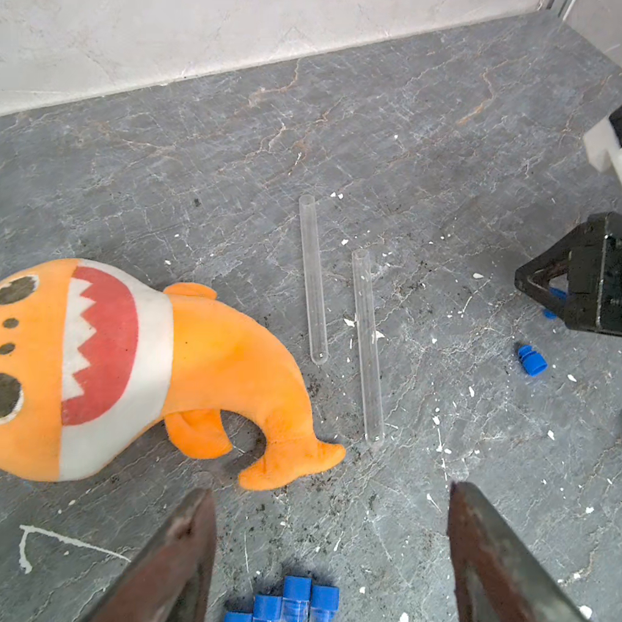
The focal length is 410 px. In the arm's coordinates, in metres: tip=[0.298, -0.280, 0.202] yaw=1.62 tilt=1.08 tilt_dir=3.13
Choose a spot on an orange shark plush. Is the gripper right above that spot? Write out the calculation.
Orange shark plush: at (77, 357)
Going straight down, the gripper lands at: (300, 558)
Offset right in the picture ~ -0.122 m
Offset up in the picture ~ 0.080 m
Picture right, in the arm's axes = (cos(yaw), sin(yaw)) = (cos(1.62), sin(1.62)) = (-0.049, 0.999)
Picture up, in the arm's axes = (-sin(yaw), cos(yaw)) = (-0.999, -0.049)
Move = offset right * picture right + offset up * picture up = -0.122 * (-0.049, 0.999) + 0.080 * (-0.999, -0.049) = (-0.074, -0.126) m
Goal = tip + move = (0.298, -0.280) + (-0.074, -0.126) = (0.224, -0.406) m
Length of the move = sqrt((-0.074)**2 + (-0.126)**2) = 0.146 m
Lined up (within 0.02 m)? 0.146 >= 0.02, so no
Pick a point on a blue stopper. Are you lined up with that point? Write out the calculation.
Blue stopper: at (533, 362)
Going straight down, the gripper lands at: (300, 558)
Offset right in the picture ~ 0.175 m
Offset up in the picture ~ 0.119 m
Picture right, in the arm's axes = (cos(yaw), sin(yaw)) = (cos(1.62), sin(1.62)) = (-0.049, 0.999)
Picture up, in the arm's axes = (-sin(yaw), cos(yaw)) = (-0.999, -0.049)
Move = offset right * picture right + offset up * picture up = 0.175 * (-0.049, 0.999) + 0.119 * (-0.999, -0.049) = (-0.127, 0.169) m
Goal = tip + move = (0.298, -0.280) + (-0.127, 0.169) = (0.171, -0.111) m
Length of the move = sqrt((-0.127)**2 + 0.169**2) = 0.211 m
Lined up (within 0.02 m)? 0.211 >= 0.02, so no
